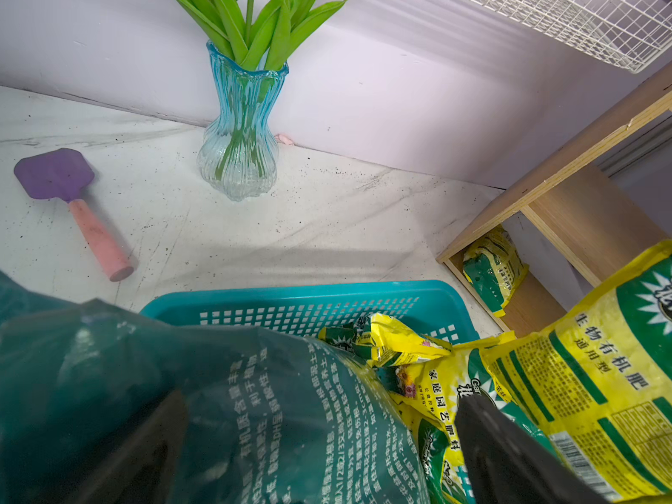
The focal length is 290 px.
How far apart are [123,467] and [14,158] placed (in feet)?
1.592

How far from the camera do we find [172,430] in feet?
0.276

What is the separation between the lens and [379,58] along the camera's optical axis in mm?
403

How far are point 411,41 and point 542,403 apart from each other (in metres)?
0.418

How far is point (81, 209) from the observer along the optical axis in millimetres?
323

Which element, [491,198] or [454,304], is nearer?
[454,304]

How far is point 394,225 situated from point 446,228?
0.121 metres

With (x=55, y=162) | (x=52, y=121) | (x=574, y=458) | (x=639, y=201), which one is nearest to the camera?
(x=574, y=458)

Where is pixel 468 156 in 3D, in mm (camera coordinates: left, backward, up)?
(-268, -587, 182)

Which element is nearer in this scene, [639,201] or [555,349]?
[555,349]

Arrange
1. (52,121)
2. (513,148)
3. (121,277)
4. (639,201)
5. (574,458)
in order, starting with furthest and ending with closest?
(639,201) → (513,148) → (52,121) → (121,277) → (574,458)

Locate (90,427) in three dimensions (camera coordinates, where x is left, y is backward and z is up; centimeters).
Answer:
(5.9, -6.7, -4.0)

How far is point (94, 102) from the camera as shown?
421 millimetres

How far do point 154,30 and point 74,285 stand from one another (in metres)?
0.308

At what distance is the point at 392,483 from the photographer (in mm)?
174

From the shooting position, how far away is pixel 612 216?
44.3cm

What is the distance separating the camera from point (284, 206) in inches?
18.10

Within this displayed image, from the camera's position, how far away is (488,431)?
8.5cm

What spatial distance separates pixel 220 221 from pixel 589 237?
0.505m

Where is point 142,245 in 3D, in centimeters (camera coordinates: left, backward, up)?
(24.8, -35.6, 0.8)

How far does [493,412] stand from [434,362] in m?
0.280

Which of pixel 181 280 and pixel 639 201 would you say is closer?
pixel 181 280

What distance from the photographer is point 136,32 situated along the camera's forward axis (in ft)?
1.149
